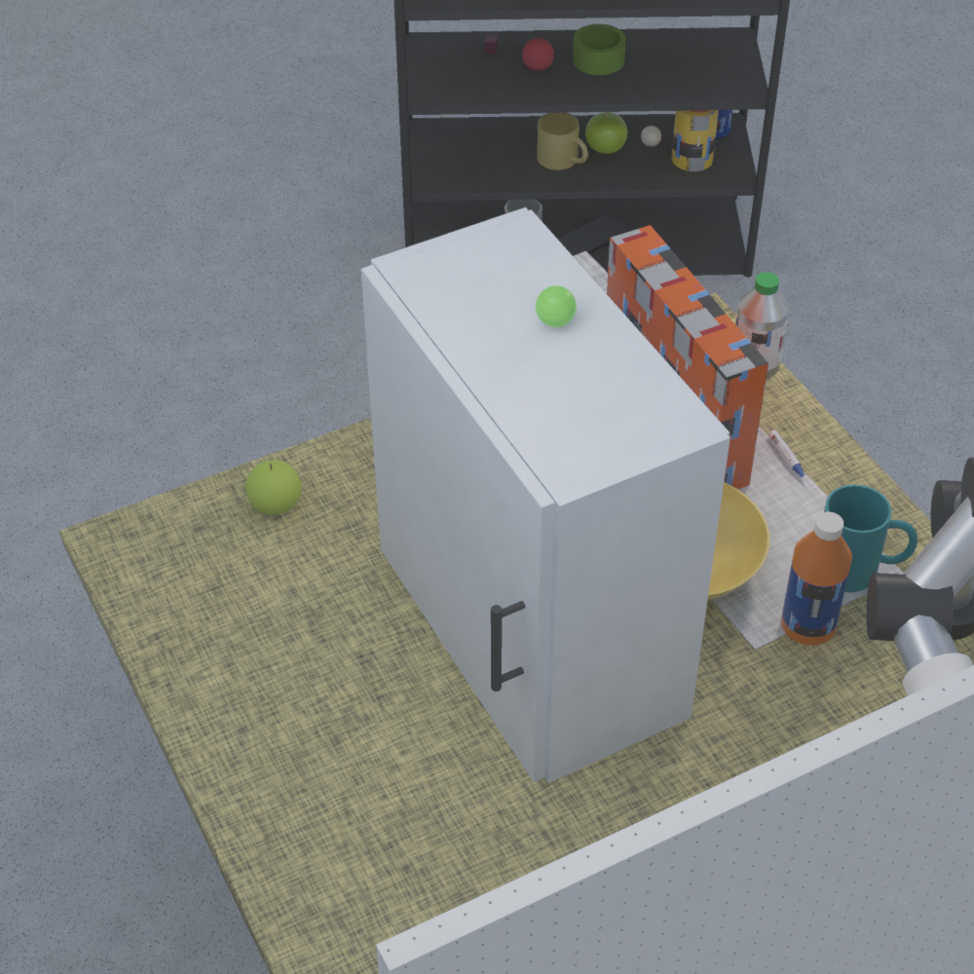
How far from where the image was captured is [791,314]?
3440 mm

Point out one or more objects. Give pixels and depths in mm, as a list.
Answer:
- ball [555, 306]: 1706 mm

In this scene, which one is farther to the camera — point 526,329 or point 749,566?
point 749,566

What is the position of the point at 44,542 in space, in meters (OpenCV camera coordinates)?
(-0.762, 0.095, 3.040)

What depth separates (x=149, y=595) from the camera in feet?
6.796

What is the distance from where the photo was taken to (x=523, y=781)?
189.3cm

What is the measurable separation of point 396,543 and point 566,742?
1.096 ft

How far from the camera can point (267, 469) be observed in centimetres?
212.4

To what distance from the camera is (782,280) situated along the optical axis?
3.510 m

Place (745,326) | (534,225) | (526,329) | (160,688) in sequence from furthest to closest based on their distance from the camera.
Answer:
(745,326), (160,688), (534,225), (526,329)

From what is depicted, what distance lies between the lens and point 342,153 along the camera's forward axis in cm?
380.1

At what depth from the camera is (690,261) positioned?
3524 mm

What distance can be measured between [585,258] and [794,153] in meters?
1.463

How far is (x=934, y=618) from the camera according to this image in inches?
68.80

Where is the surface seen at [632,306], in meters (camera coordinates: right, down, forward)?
(0.181, -0.225, 2.197)

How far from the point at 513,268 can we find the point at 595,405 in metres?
0.214

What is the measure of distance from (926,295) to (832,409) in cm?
39.3

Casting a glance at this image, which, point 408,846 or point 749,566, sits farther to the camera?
point 749,566
